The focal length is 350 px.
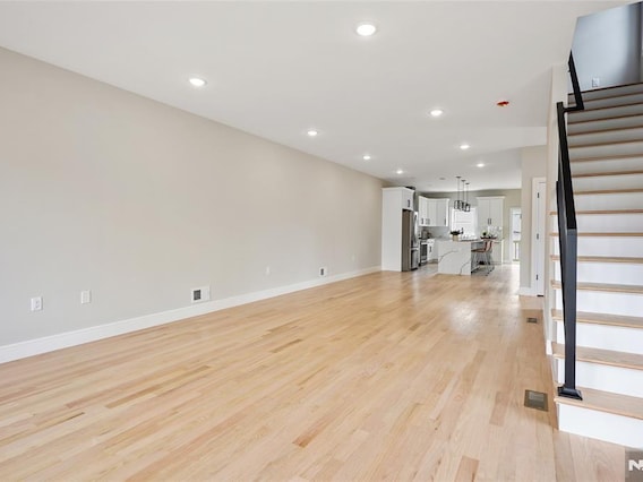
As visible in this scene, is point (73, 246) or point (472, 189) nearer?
point (73, 246)

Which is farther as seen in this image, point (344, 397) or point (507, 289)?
point (507, 289)

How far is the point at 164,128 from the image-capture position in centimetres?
420

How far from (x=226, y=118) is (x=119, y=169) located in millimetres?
1534

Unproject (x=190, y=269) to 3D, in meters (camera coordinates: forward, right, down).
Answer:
(4.50, -1.67, 0.37)

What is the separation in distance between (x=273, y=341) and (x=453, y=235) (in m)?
7.99

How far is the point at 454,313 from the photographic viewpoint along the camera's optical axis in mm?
4657

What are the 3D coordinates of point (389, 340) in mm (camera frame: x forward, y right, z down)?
(3554, 711, 1025)

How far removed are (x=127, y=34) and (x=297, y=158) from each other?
3.88 m

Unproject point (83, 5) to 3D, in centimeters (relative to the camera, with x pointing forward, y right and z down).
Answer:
(236, -158, -157)

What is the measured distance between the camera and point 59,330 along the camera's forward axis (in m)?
3.34

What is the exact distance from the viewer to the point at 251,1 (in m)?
2.28

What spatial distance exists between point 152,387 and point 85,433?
0.58 metres

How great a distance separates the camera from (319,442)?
71.8 inches

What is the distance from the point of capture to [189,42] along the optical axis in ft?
9.16

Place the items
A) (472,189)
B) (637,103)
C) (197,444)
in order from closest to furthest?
1. (197,444)
2. (637,103)
3. (472,189)

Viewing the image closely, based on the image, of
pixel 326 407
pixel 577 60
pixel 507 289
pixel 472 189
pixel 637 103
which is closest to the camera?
pixel 326 407

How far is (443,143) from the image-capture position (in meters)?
5.72

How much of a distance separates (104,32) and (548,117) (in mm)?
4400

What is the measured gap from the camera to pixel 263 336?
3678 millimetres

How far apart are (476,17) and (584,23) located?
5.08 meters

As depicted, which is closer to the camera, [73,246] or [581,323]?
[581,323]

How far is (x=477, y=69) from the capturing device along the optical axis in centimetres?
313
